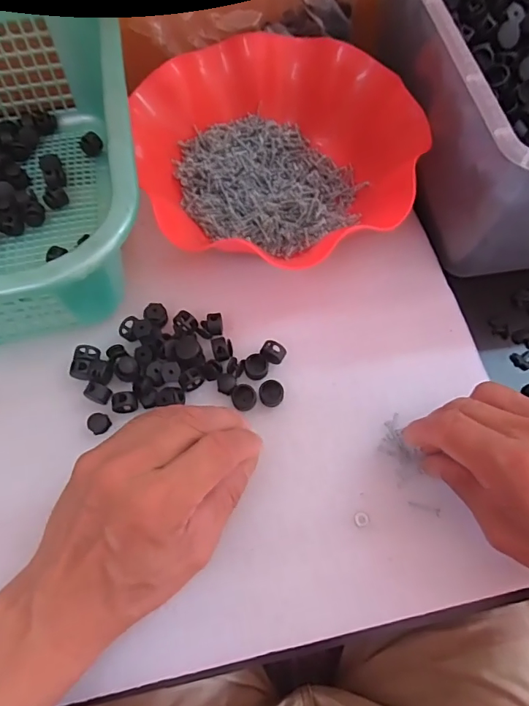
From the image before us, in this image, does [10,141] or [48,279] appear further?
[10,141]

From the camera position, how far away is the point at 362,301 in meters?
0.357

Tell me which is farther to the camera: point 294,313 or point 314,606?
point 294,313

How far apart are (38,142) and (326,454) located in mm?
381

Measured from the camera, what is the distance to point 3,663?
201 mm

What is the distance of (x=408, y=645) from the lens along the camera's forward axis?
0.393 m

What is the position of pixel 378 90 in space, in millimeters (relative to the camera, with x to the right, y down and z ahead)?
(93, -214, 369)

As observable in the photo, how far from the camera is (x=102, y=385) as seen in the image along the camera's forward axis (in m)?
0.306

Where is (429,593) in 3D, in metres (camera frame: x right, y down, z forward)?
(0.096, 0.140, 0.264)

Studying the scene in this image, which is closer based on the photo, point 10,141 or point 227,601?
point 227,601

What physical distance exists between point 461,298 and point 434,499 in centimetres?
16.3

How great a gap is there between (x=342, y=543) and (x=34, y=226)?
0.333m

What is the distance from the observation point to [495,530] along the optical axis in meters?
0.243

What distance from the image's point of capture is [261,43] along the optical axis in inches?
15.23

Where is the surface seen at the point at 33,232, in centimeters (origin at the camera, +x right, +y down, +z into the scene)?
(-19.1, -9.9, 37.4)

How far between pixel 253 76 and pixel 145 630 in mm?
430

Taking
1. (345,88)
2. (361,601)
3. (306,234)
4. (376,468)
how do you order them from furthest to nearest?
1. (345,88)
2. (306,234)
3. (376,468)
4. (361,601)

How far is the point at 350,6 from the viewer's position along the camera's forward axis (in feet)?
1.374

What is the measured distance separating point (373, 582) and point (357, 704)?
0.187 metres

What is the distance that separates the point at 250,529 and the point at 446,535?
0.120m

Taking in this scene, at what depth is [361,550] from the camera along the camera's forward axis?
27.6 centimetres

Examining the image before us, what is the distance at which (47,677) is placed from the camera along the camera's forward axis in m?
0.204

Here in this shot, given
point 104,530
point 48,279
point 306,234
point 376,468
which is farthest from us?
point 306,234
